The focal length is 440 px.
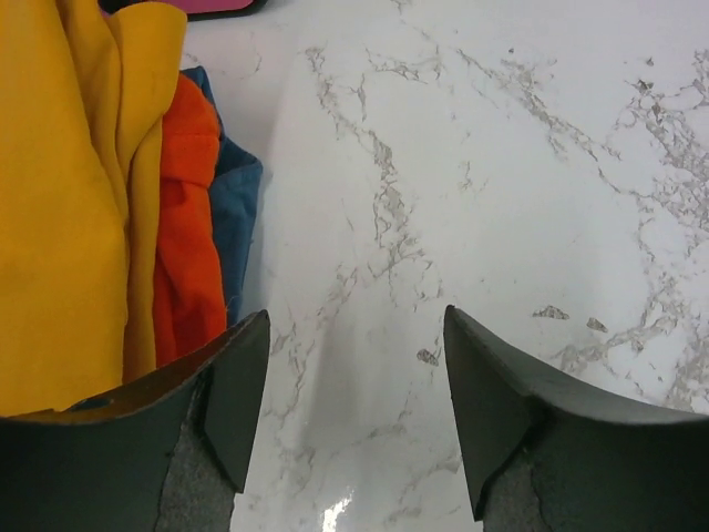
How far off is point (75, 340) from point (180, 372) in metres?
0.069

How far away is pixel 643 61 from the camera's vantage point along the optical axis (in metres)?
0.255

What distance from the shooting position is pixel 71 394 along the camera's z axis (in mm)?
134

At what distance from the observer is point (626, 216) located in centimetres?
21.9

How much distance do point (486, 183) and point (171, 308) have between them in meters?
0.169

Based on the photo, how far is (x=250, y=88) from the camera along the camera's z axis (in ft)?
0.927

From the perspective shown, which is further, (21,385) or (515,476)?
(21,385)

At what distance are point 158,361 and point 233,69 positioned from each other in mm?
210

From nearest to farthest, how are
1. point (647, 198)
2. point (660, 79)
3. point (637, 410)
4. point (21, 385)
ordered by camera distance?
point (637, 410), point (21, 385), point (647, 198), point (660, 79)

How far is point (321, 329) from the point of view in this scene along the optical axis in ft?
0.703

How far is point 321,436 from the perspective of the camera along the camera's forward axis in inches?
7.68

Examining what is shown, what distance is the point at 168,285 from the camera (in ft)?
0.588

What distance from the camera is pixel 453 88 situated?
26.3 centimetres

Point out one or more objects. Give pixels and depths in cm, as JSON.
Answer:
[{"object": "yellow t-shirt", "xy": [65, 222], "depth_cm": 15.1}]

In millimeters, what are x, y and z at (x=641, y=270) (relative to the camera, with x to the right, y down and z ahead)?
(135, 2, 207)

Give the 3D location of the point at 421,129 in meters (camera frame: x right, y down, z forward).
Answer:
(0.036, -0.081, 0.254)

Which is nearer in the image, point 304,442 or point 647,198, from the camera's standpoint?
point 304,442

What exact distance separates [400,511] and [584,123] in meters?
0.222
